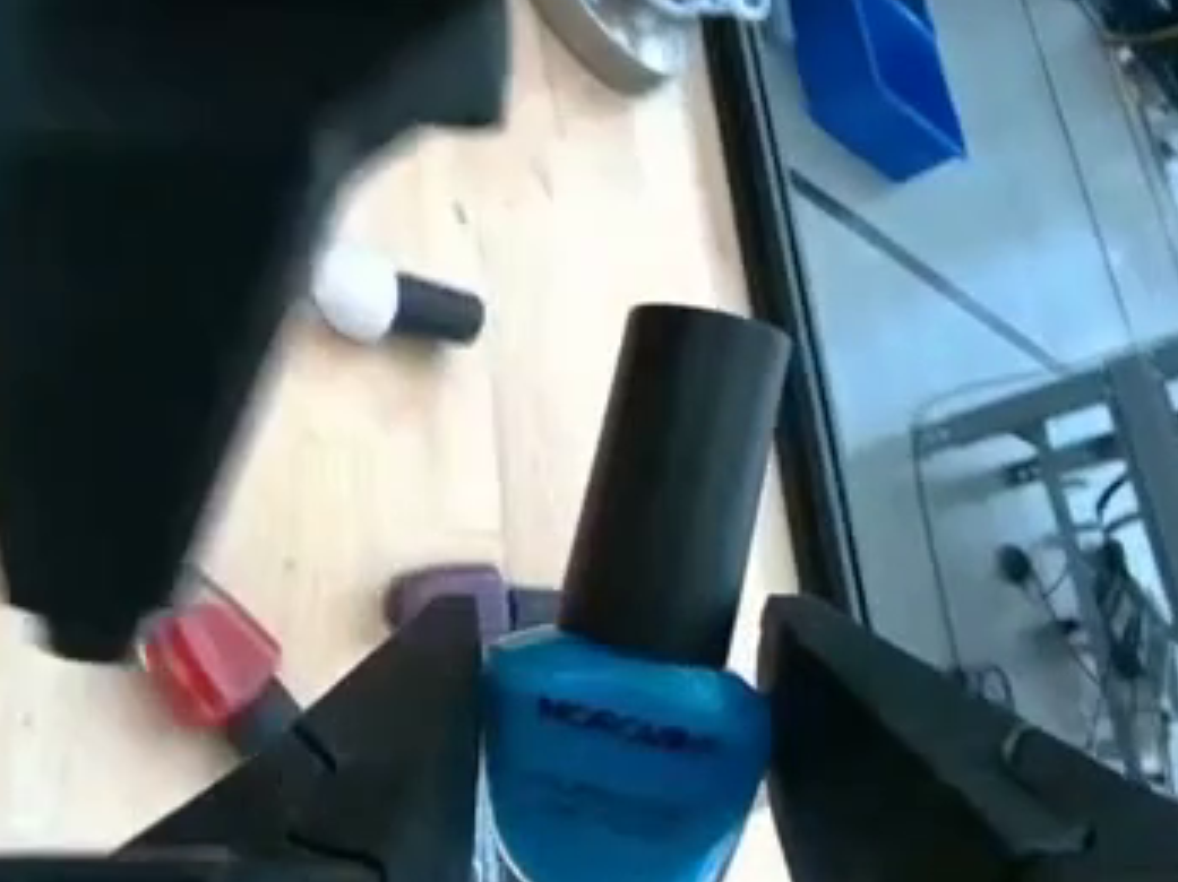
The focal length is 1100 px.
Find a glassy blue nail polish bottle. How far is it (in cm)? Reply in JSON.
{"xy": [622, 717], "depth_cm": 8.9}
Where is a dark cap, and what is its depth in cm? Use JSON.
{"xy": [690, 408], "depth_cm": 9.4}
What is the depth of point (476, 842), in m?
0.094
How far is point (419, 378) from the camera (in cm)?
30.7
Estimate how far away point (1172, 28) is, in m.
5.140
